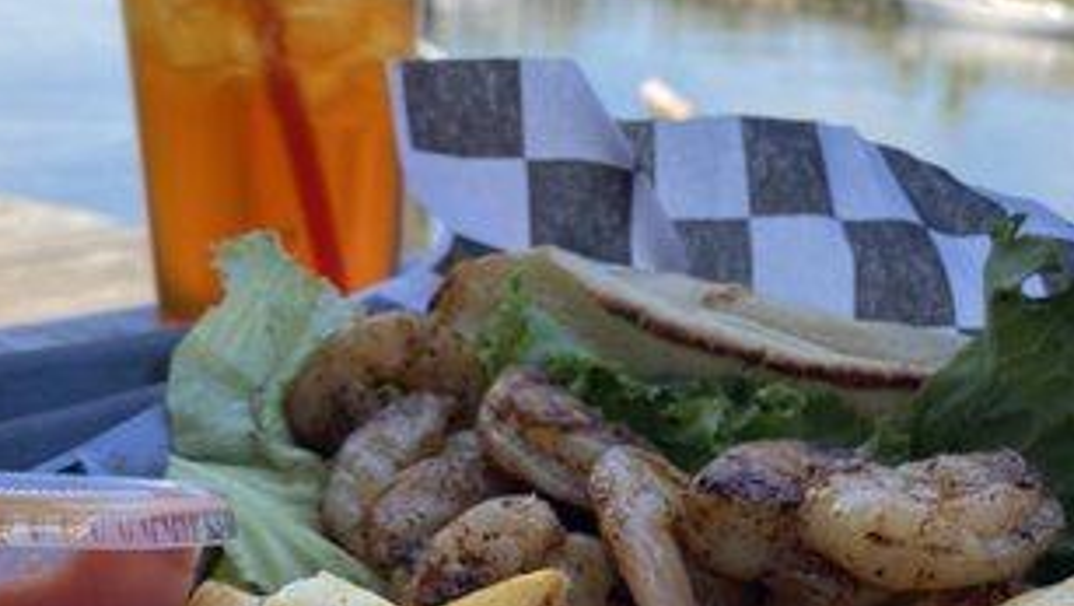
Of the toasted bun near column 701, row 327 and the grilled shrimp near column 932, row 520, the one nearer the lens is the grilled shrimp.
Relative to the camera, point column 463, row 110 sits at a depth of 565 millimetres.
Looking through the camera, point column 753, row 250 is about 573 millimetres away.
As far as I can tell, point column 662, row 352 is 506 millimetres from the camera.
The vector from the grilled shrimp near column 932, row 520 to the toasted bun near column 701, row 327 has a length of 120 millimetres.
The camera sees point column 281, row 397 at a depth of 517 millimetres.
